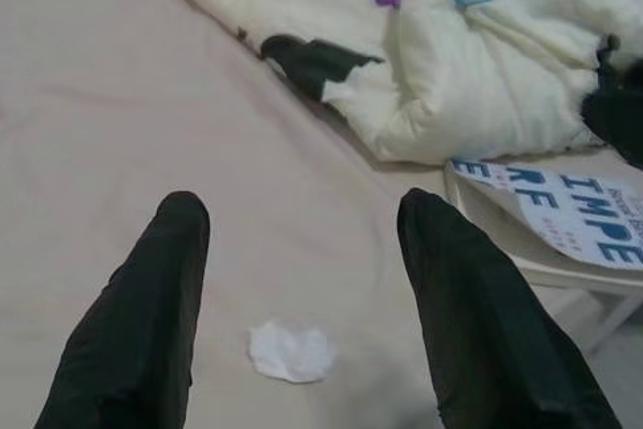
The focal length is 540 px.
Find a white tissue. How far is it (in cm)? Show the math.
Location: (290, 349)
Edge pixels: (249, 346), (335, 359)
Size in pixels = √((335 − 249)² + (359 − 346)²) = 87 px
Actual size ≈ 7.4 cm
Distance from the camera = focal length × actual size ÷ size in pixels = 540 × 7.4 ÷ 87 = 45.9 cm
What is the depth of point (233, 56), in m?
0.75
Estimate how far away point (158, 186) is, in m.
0.57
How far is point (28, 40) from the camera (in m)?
0.76
